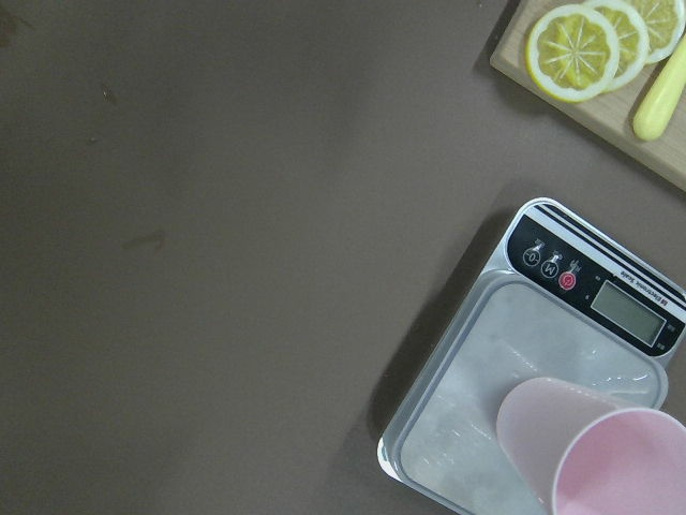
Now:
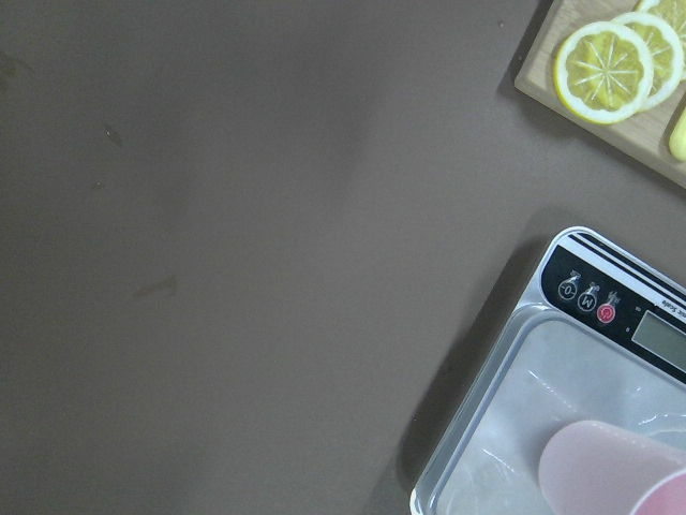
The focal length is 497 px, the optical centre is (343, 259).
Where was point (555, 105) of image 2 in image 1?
[526, 82]
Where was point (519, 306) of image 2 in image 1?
[485, 270]
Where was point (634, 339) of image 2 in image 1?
[592, 306]
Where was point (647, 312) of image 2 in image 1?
[607, 282]
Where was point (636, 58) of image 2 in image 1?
[603, 40]
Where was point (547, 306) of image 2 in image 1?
[511, 271]
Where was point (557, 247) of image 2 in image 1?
[524, 216]
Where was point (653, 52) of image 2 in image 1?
[620, 35]
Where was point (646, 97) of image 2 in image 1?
[612, 77]
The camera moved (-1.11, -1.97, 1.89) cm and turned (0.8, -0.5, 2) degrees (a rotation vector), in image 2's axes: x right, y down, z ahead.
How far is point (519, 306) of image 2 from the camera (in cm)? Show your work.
Match in image 1: (485, 270)
Lens distortion: small
Without the rotation = (485, 270) rotated by (-0.8, 0.5, -2) degrees = (490, 272)
Disparity in y = 272 - 306 = -34 px
Pixels from centre = 272 - 259 = 13 px
Depth = (focal length * move down - pixels from centre * move ahead) / disparity = (497 * (-1.97) - 13 * 1.89) / (-34) = (-979.09 - 24.57) / (-34) = -1003.66 / (-34) = 29.5 cm
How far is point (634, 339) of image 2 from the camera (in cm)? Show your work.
Match in image 1: (592, 306)
Lens distortion: small
Without the rotation = (592, 306) rotated by (-0.8, 0.5, -2) degrees = (599, 304)
Disparity in x = 599 - 634 = -35 px
Pixels from centre = 599 - 343 = 256 px
Depth = (focal length * move right - pixels from centre * move ahead) / disparity = (497 * (-1.11) - 256 * 1.89) / (-35) = (-551.67 - 483.84) / (-35) = -1035.51 / (-35) = 29.6 cm
